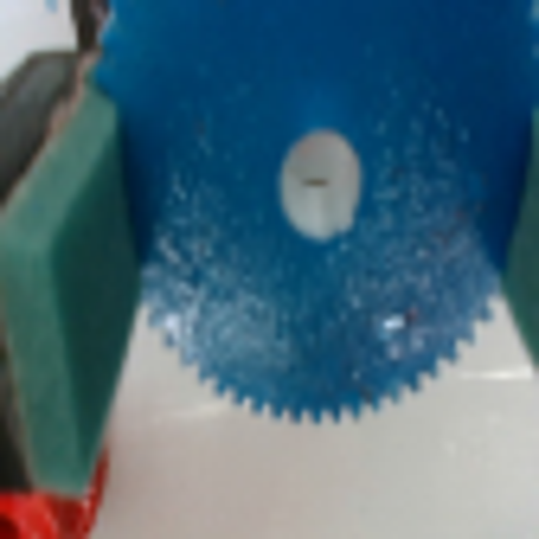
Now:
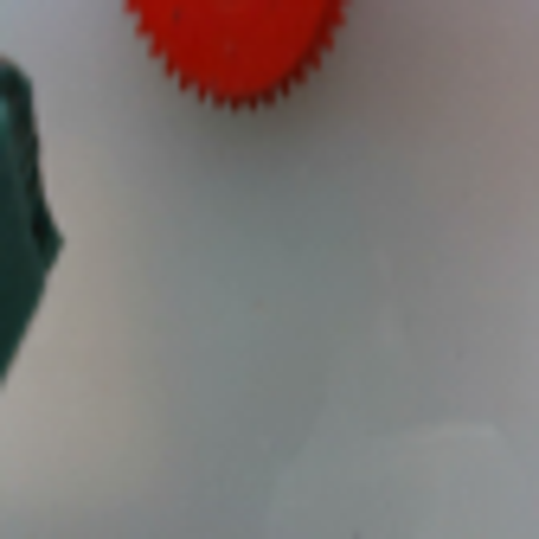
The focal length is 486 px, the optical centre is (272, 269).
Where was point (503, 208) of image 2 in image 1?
out of view
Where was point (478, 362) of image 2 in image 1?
out of view
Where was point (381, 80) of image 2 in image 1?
out of view
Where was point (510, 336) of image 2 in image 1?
out of view
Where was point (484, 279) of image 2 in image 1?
out of view
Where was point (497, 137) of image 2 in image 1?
out of view
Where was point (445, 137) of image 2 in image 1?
out of view
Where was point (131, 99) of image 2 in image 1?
out of view
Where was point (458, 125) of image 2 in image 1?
out of view
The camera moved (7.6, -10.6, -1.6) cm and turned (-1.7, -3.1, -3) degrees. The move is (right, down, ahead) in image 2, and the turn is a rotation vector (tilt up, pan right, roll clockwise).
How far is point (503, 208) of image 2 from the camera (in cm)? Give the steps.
Match in image 1: out of view, so can't triangulate
Estimated depth ≈ 27.2 cm
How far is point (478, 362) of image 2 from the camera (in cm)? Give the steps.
Match in image 1: out of view, so can't triangulate
Estimated depth ≈ 30.4 cm
